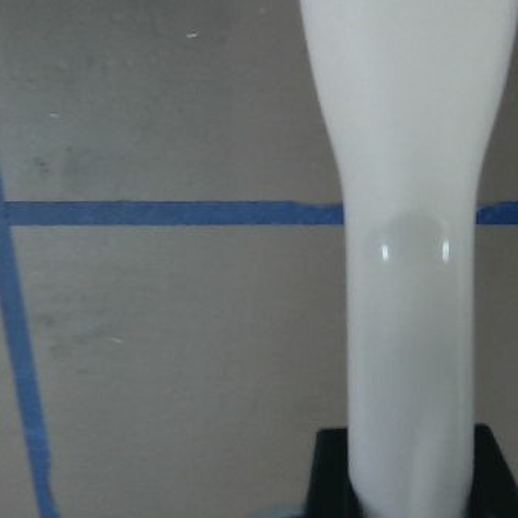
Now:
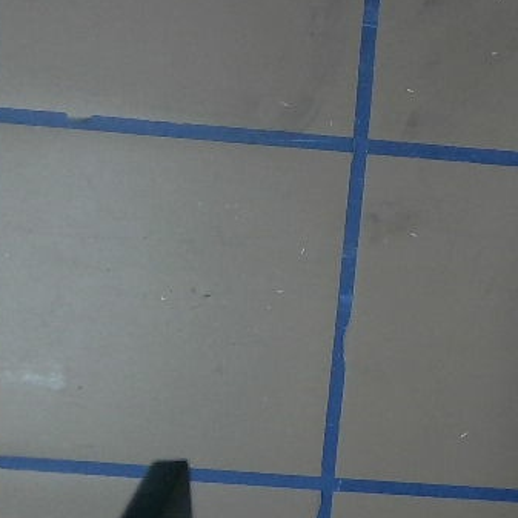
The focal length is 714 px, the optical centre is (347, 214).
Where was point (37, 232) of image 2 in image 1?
out of view
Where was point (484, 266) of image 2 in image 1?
[241, 377]
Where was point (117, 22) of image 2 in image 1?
out of view
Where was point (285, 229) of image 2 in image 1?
out of view
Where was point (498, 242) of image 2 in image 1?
[257, 341]
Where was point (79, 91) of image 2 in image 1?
out of view
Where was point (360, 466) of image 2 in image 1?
out of view
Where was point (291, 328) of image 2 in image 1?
out of view
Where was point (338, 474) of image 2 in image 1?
out of view
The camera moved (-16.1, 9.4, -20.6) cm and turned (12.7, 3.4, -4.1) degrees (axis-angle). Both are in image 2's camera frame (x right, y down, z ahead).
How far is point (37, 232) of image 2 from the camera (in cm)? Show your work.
Same point in image 1: out of view, so can't triangulate
Estimated depth ~ 46.9 cm
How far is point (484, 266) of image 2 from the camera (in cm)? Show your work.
Same point in image 1: (241, 377)
Lens distortion: small
With the camera's turn undone = (241, 377) rotated by (-12.7, -3.4, 4.1) degrees = (168, 548)
Shift in x = 168 - 484 = -316 px
Pixels from centre = 168 - 347 = -179 px
Depth = (focal length * move right - pixels from centre * move ahead) / shift = (714 * (-16.1) - (-179) * (-20.6)) / (-316) = (-11495.4 - 3687.4) / (-316) = -15182.8 / (-316) = 48.0 cm
